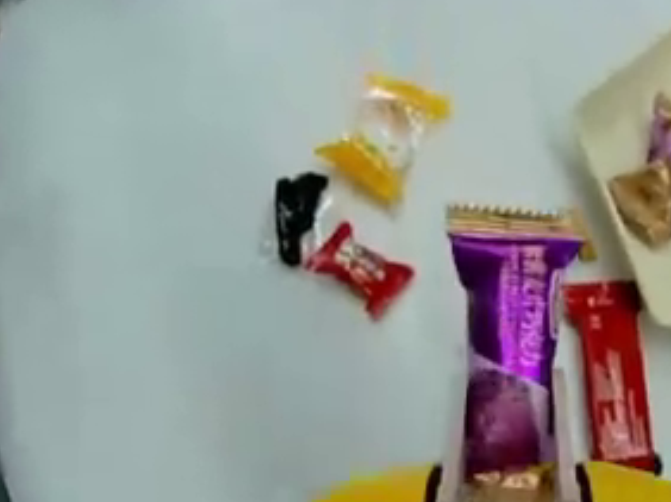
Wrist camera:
Prompt: Guess how far point [205, 8] is from the lens. (in meters)
Response: It's about 0.375 m away.

Prompt: Is point [103, 412] at a shallower depth than point [527, 243]?
Response: No.

Prompt: Tell me the distance from the viewpoint to point [429, 434]. (in meters)
Response: 0.209 m, roughly.

Prompt: In this picture, how far from the camera is point [262, 134], in meters?
Response: 0.299 m, roughly.

Prompt: At what distance from the camera does point [381, 303] appear, in meters?
Response: The camera is 0.233 m from point [381, 303].

Prompt: Along the viewing direction, how far away is point [279, 203], in meters?
Response: Around 0.265 m.

Prompt: Can you measure point [262, 134] to point [103, 412], in meters?
Response: I'd say 0.185 m.

